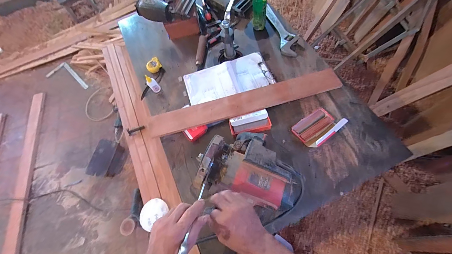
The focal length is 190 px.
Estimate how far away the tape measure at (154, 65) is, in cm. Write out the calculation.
Endpoints: (148, 71), (159, 60)
Physical size ≈ 6.4 cm
Apparent size = sqrt((159 - 148)^2 + (71 - 60)^2) = 16 px
Distance = focal length * physical size / apparent size = 190 * 6.4 / 16 = 76.0 cm
